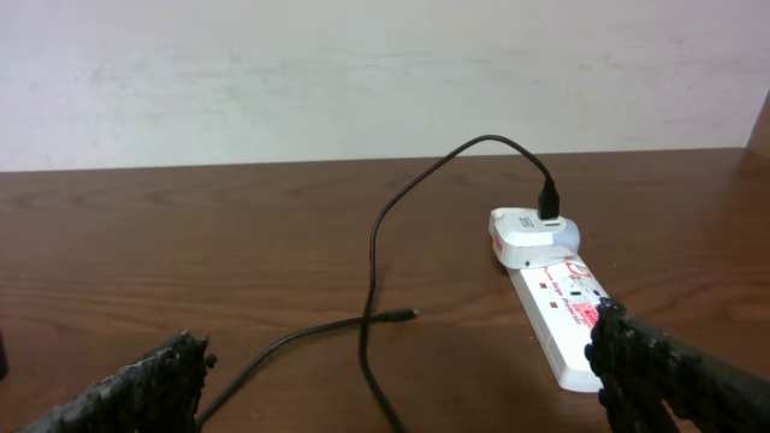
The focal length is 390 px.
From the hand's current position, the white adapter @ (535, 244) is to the right.
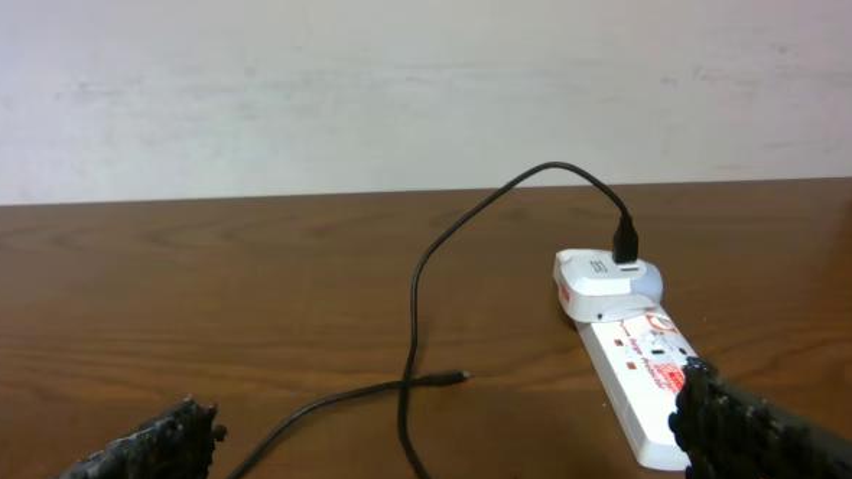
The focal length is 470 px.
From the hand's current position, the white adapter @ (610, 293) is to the right.
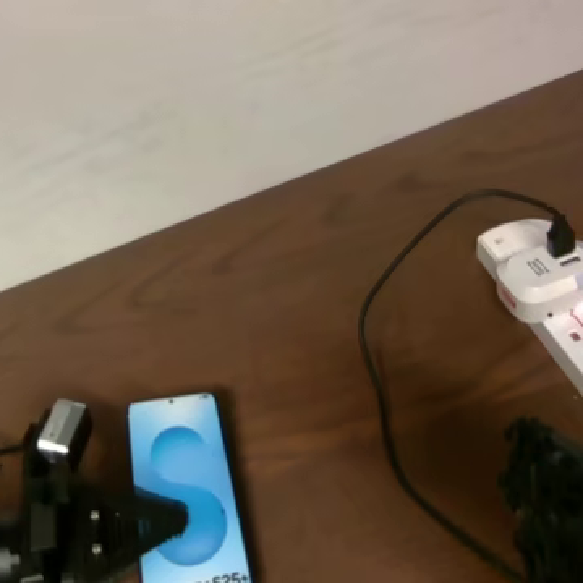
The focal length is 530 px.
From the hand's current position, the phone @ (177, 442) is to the left.
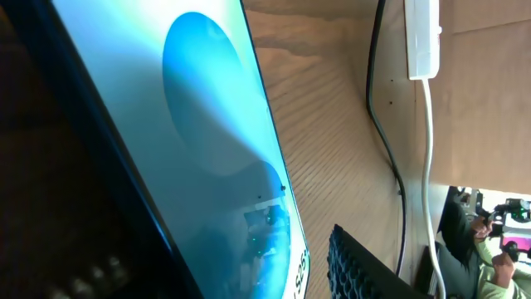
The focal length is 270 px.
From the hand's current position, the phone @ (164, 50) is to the left.
